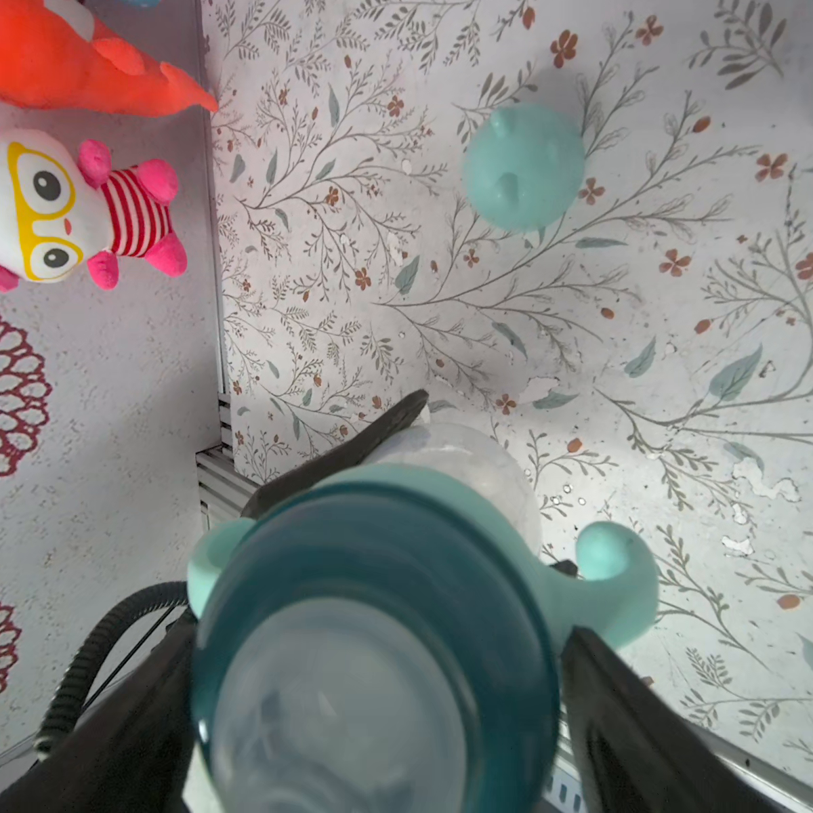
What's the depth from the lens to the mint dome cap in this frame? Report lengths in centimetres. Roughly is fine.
25 cm.
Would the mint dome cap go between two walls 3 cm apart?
Nope.
